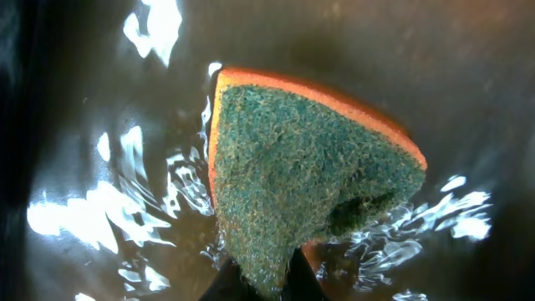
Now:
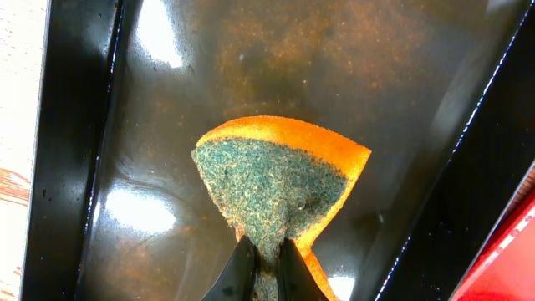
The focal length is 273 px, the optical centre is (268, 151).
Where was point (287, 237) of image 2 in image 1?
on the gripper
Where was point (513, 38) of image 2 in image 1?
out of view
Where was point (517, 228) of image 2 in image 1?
out of view
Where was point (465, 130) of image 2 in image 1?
out of view
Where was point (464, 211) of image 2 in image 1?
out of view
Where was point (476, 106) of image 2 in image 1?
out of view
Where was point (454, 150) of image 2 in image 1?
out of view
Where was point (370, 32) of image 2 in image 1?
out of view
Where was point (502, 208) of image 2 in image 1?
out of view
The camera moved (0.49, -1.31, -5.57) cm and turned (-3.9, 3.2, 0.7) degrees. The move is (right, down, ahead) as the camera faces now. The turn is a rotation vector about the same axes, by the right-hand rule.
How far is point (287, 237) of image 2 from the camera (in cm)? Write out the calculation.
In image 1: it moves with the camera, so can't triangulate
Depth by eye: about 8.9 cm
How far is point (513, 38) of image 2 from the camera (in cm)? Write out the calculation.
In image 1: out of view, so can't triangulate
Depth by eye: about 12.4 cm
